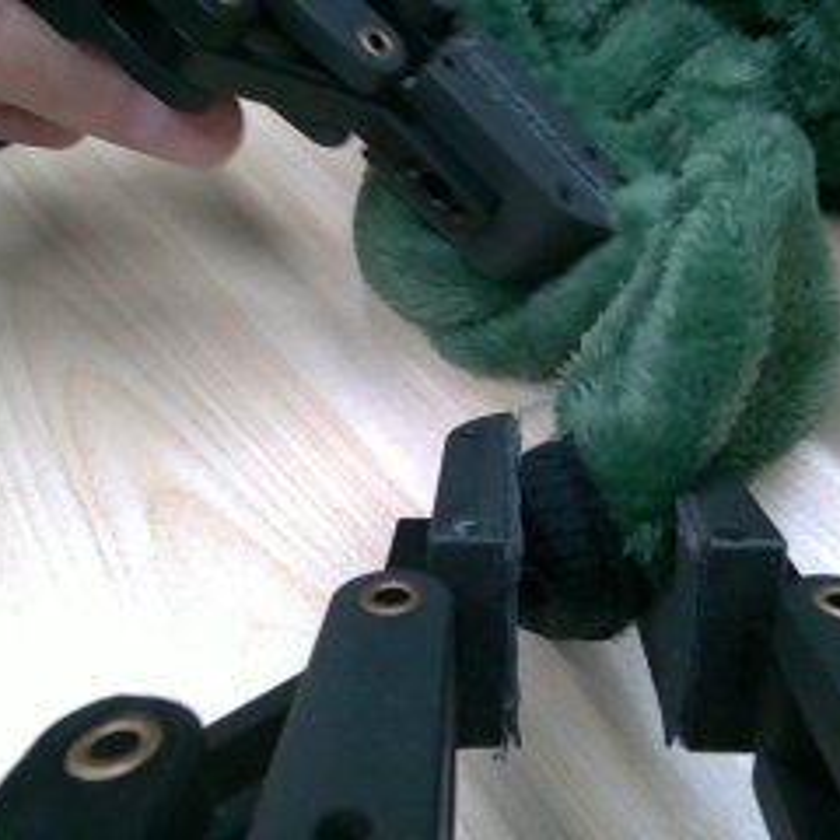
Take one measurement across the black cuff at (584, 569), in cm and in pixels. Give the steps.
Physical size ~ 2.0 cm
Edges: (582, 466), (586, 638)
Size in pixels = sqrt((586 - 582)**2 + (638 - 466)**2) = 172 px
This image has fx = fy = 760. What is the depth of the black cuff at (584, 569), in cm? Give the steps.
Distance from the camera = focal length * physical size / size in pixels = 760 * 2.0 / 172 = 8.8 cm
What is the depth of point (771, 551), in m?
0.07
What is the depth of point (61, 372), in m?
0.17
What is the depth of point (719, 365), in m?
0.08
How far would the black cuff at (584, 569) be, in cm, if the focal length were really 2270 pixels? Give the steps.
Distance from the camera = focal length * physical size / size in pixels = 2270 * 2.0 / 172 = 26.4 cm
